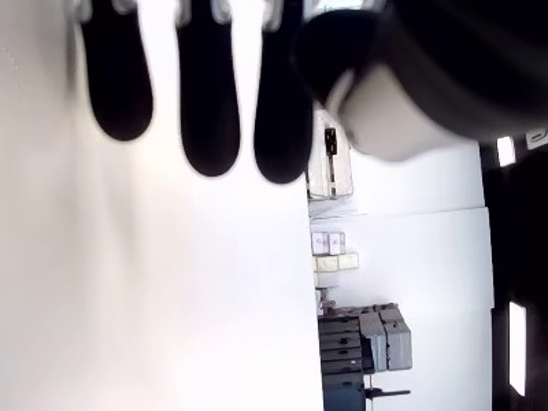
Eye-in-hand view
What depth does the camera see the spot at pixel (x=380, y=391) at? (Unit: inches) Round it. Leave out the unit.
160
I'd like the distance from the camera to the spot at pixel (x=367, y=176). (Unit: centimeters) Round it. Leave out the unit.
416
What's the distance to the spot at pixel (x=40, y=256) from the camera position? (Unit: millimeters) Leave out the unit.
88
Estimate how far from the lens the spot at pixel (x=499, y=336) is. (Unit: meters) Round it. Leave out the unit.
4.05
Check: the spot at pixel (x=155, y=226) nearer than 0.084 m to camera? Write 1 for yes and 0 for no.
0
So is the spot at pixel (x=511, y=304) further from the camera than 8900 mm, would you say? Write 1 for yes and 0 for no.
0
